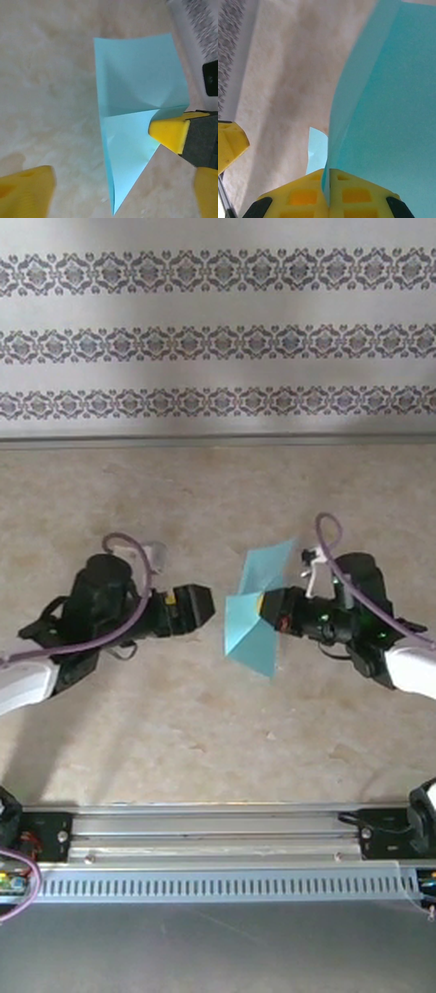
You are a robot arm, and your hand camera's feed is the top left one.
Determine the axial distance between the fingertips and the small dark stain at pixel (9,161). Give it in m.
0.07 meters
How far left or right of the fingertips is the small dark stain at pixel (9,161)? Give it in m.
0.12 meters to the left
